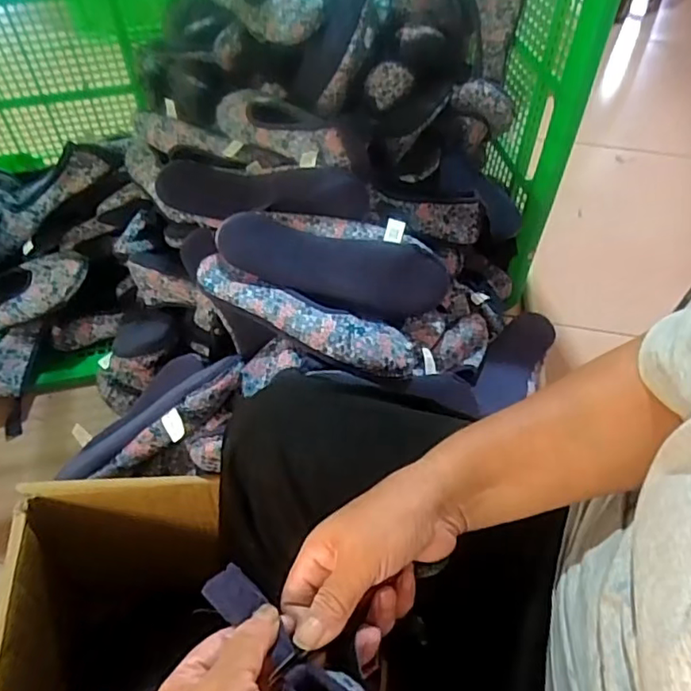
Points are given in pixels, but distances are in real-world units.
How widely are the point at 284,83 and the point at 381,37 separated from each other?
17.9 cm

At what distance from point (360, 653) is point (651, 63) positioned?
1.887 m

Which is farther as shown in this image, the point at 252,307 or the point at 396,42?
the point at 396,42

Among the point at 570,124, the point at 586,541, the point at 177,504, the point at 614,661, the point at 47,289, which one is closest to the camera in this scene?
the point at 614,661

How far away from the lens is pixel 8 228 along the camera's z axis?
3.212 ft

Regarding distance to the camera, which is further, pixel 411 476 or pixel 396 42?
pixel 396 42

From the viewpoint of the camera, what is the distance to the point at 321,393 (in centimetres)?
48.7

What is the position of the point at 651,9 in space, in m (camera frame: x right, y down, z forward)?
(0.993, -1.090, 1.886)

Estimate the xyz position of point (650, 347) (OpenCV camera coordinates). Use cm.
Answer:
(20.3, 0.1, 39.5)

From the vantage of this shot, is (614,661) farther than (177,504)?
No

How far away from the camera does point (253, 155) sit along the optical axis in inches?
34.67

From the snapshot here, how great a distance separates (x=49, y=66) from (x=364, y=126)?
0.680m

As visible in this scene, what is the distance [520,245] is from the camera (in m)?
1.001

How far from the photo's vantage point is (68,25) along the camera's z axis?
1.085 metres

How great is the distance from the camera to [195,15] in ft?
3.304

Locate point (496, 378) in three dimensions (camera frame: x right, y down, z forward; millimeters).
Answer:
(210, 45, 827)

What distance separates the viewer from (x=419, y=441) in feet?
1.582

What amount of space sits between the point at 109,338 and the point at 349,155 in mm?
546

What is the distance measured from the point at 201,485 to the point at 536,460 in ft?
1.156

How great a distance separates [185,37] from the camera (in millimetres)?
1034

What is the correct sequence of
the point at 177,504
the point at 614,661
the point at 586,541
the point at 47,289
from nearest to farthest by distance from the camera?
the point at 614,661 < the point at 586,541 < the point at 177,504 < the point at 47,289

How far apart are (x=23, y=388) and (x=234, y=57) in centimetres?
64.3

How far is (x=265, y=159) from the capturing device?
88.6 cm
